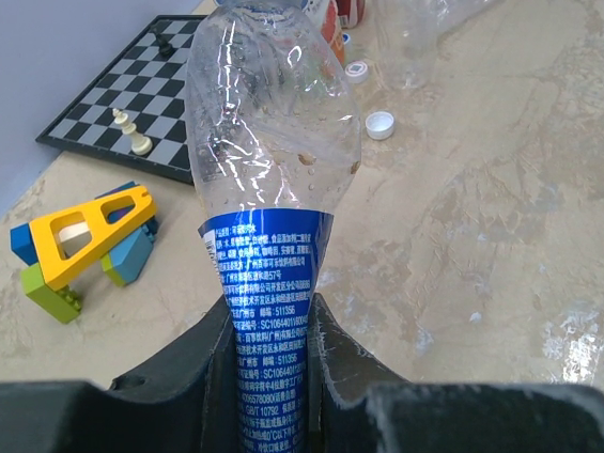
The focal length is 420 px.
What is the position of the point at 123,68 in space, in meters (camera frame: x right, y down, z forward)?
(-0.285, -0.252, 0.663)

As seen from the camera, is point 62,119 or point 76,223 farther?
point 62,119

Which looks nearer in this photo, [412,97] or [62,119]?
[412,97]

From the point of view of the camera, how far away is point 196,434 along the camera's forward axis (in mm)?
68

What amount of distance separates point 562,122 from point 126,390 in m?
0.479

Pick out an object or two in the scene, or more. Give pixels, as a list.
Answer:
- clear bottle (272, 165)

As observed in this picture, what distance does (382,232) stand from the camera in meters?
0.400

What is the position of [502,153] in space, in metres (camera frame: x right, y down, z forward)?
(0.201, -0.073, 0.417)

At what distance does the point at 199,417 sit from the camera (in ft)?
0.227

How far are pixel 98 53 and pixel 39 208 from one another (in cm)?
28.2

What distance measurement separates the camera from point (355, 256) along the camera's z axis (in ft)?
1.286

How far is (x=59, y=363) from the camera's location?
40.4 centimetres

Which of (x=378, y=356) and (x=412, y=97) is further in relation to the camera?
(x=412, y=97)

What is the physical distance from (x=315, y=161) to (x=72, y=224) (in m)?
0.423

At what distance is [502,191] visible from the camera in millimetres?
393

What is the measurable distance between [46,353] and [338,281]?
304 mm

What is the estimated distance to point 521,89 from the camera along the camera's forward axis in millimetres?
460

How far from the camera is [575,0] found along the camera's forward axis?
52.0 centimetres
